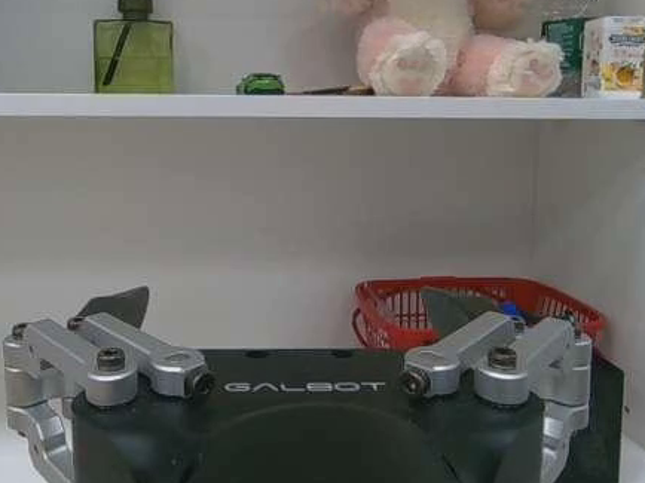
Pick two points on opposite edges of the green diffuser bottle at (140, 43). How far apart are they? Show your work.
Physical size ≈ 8.9 cm
Opposite edges: (94, 43), (173, 43)
Size in the image = 173 − 94 = 79 px
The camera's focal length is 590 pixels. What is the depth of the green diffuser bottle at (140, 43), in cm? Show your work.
Depth = focal length × physical size ÷ size in the image = 590 × 8.9 ÷ 79 = 66.5 cm
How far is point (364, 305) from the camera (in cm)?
67.2
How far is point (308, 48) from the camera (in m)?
0.73
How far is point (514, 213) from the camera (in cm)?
77.2
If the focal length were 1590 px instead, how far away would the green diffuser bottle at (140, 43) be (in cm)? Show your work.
Depth = focal length × physical size ÷ size in the image = 1590 × 8.9 ÷ 79 = 179.1 cm
